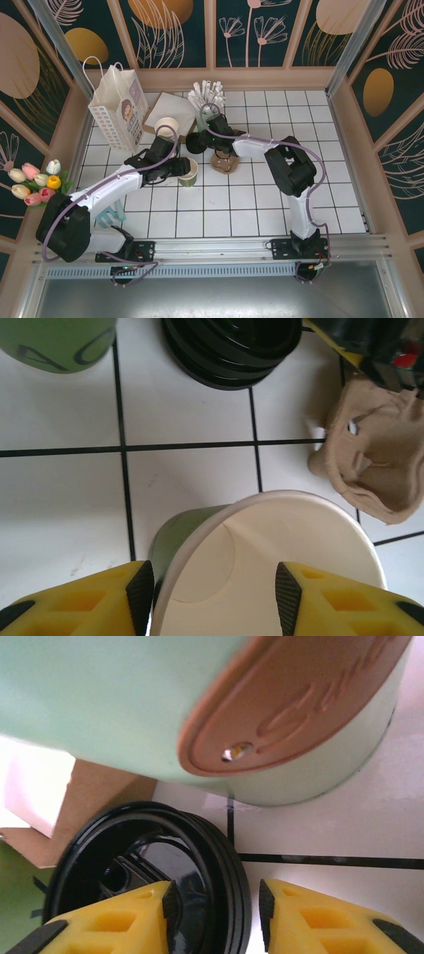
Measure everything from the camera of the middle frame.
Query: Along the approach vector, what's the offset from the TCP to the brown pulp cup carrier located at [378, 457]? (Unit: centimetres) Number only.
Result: 15.1
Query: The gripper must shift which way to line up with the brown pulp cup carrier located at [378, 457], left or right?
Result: right
